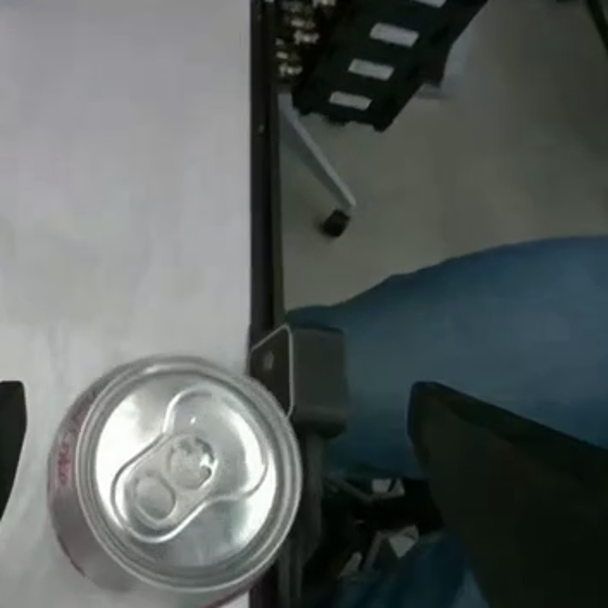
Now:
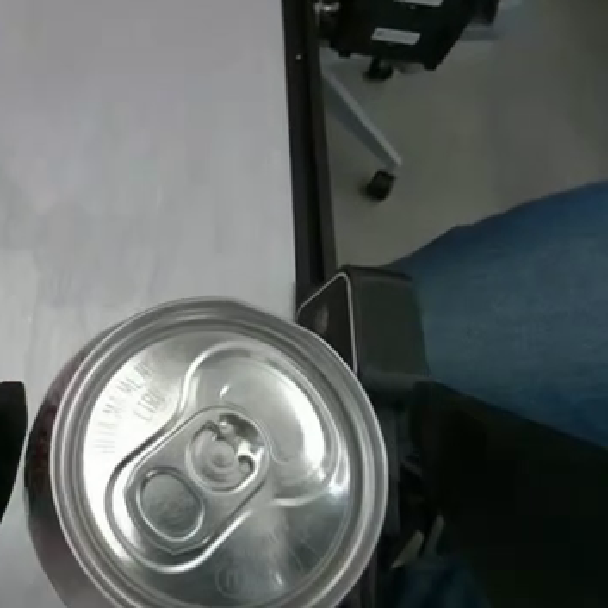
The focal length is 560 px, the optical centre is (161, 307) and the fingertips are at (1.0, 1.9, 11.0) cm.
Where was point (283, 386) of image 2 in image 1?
[234, 420]
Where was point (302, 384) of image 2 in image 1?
[247, 420]
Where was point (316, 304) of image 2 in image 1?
[264, 348]
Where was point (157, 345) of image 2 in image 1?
[148, 386]
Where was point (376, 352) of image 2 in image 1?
[309, 389]
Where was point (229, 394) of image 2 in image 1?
[197, 423]
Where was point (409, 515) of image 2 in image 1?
[345, 533]
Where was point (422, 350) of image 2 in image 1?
[346, 390]
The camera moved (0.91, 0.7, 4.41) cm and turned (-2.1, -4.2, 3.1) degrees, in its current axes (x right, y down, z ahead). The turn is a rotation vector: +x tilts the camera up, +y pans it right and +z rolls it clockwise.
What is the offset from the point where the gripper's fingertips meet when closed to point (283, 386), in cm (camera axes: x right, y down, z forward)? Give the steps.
In image 1: (234, 420)
Lens distortion: small
Corrected for the turn = (234, 420) rotated by (2.1, 4.2, -3.1) degrees = (281, 395)
Disparity in y = 395 - 386 = 9 px, too small to triangulate
Depth: about 9.0 cm
Right of the camera = (x - centre x) * depth / focal length = (283 - 161) * 9.0 / 560 = 2.0 cm
Down from the camera = (y - centre y) * depth / focal length = (386 - 307) * 9.0 / 560 = 1.3 cm
Offset = (right, down, depth) - fingertips = (2.0, 1.3, 9.0) - (1.0, 1.9, 11.0) = (1.0, -0.6, -2.0) cm
Between the fingers? maybe
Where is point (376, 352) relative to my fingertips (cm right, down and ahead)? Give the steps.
In image 1: (309, 389)
Lens distortion: small
Corrected for the turn = (309, 389) rotated by (2.1, 4.2, -3.1) degrees = (357, 360)
Disparity in x = 357 - 376 = -19 px
Pixels from centre = 357 - 161 = 196 px
Depth = (focal length * move right - pixels from centre * move ahead) / disparity = (560 * 0.91 - 196 * 4.41) / (-19) = (509.6 - 864.36) / (-19) = -354.76 / (-19) = 18.7 cm
Right of the camera = (x - centre x) * depth / focal length = (376 - 161) * 18.7 / 560 = 7.2 cm
Down from the camera = (y - centre y) * depth / focal length = (352 - 307) * 18.7 / 560 = 1.5 cm
Offset = (right, down, depth) - fingertips = (7.2, 1.5, 18.7) - (1.0, 1.9, 11.0) = (6.2, -0.4, 7.7) cm
Between the fingers? no
